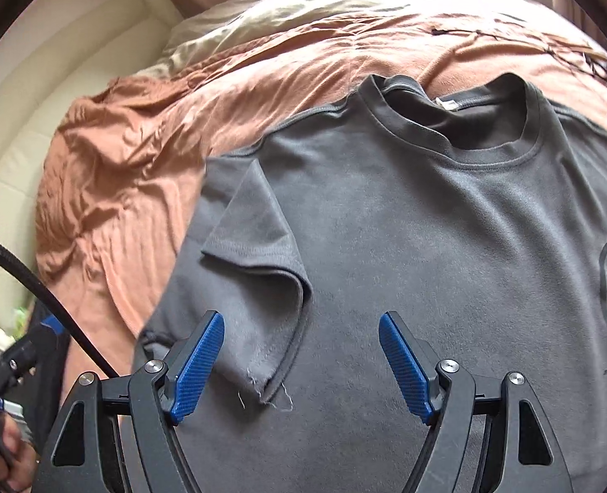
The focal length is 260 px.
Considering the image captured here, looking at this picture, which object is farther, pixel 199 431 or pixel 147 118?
pixel 147 118

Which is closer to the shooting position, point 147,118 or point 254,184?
point 254,184

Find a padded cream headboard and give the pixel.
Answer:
(33, 104)

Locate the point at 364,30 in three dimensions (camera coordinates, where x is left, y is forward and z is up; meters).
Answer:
(-0.120, 0.365, 0.420)

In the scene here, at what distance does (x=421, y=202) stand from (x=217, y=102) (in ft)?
1.112

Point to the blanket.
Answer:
(129, 166)

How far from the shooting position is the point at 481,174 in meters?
0.169

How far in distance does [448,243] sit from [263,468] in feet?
0.652

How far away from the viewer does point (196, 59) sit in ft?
1.706

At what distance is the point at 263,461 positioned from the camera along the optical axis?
126 millimetres

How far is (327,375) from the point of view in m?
0.149

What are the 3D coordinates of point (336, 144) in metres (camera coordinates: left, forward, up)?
(-0.032, 0.237, 0.099)

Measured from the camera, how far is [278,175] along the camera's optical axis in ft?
0.820

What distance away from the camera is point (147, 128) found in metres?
0.441

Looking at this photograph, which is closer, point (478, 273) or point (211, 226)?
point (478, 273)

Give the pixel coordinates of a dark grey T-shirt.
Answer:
[450, 238]

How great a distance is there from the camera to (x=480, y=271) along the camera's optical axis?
5.68 inches

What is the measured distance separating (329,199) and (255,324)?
116 mm

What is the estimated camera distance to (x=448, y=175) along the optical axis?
175 mm

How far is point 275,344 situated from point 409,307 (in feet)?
0.301
